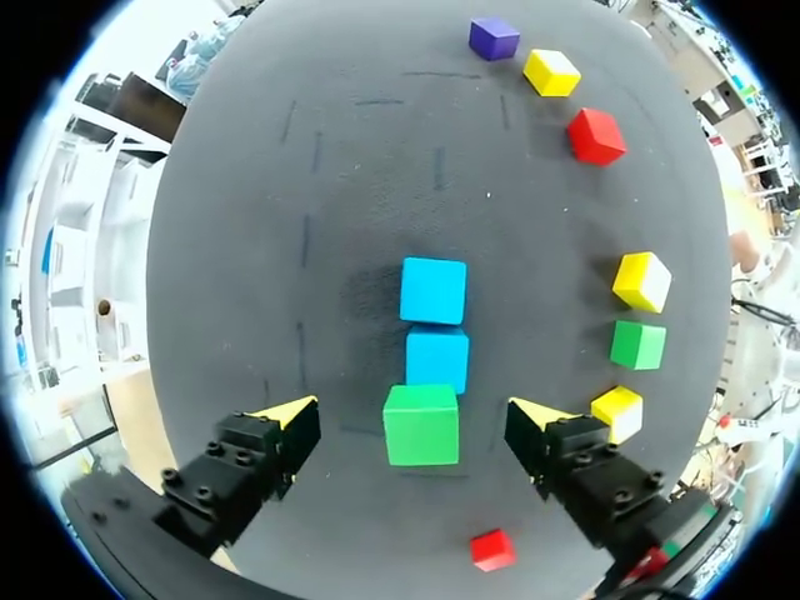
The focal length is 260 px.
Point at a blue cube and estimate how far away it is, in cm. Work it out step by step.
Position in the image: (434, 284)
Edges: (401, 288), (466, 293)
Apparent size = sqrt((466 - 401)^2 + (293 - 288)^2) = 65 px
True size ≈ 3.1 cm
Distance from the camera = focal length * true size / apparent size = 260 * 3.1 / 65 = 12.4 cm
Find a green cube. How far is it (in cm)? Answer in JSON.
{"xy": [420, 413], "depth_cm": 10.1}
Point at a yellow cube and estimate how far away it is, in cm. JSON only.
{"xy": [634, 278], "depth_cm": 12.4}
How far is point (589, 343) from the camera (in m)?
0.15
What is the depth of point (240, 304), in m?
0.16
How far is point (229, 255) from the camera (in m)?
0.16
